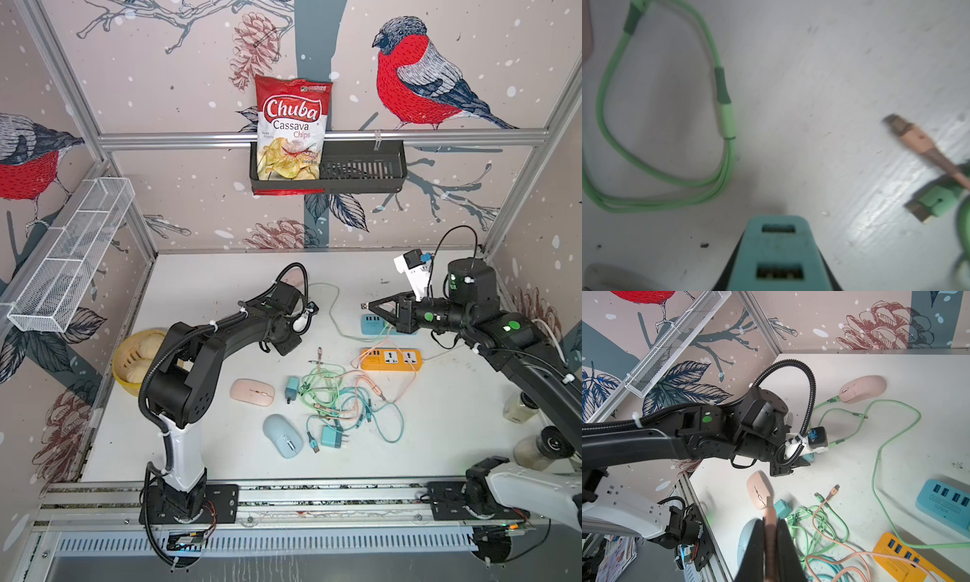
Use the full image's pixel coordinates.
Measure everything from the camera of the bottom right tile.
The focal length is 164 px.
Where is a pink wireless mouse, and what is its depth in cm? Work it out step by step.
Pixel: (861, 389)
Opposite edges: (859, 378), (865, 399)
Span in the image = √((865 - 859)² + (399 - 378)²) = 22 px
Physical span ≈ 5.5 cm
Depth = focal length × physical span / span in the image = 164 × 5.5 / 22 = 41.0 cm
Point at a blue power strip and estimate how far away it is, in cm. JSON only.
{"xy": [947, 500], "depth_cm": 25.0}
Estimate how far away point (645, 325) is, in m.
0.543
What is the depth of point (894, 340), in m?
0.471
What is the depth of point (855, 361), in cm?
51.9
